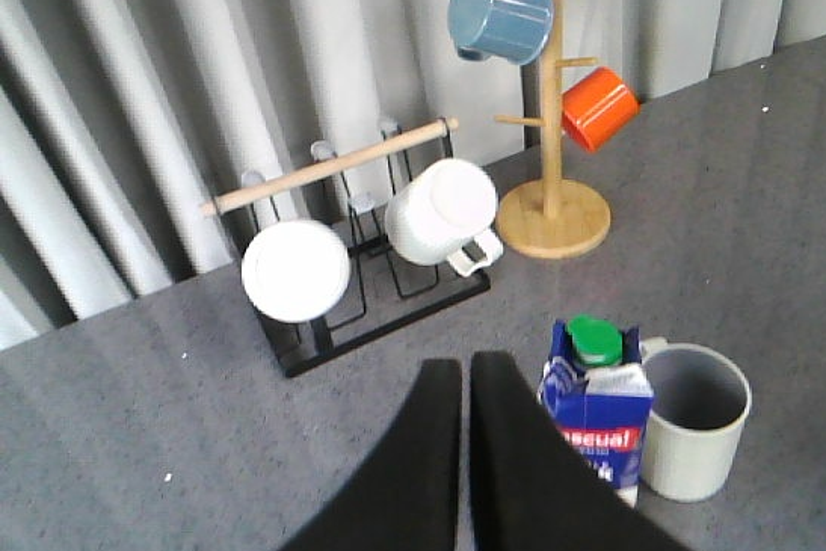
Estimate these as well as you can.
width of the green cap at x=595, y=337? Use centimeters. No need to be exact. I'd estimate 3 centimeters.
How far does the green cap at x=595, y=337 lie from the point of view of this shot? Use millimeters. It's about 466 millimeters away.
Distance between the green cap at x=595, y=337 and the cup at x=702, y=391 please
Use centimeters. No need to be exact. Roughly 17 centimeters in a straight line.
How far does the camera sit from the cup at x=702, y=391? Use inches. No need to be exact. The cup at x=702, y=391 sits about 23 inches away.
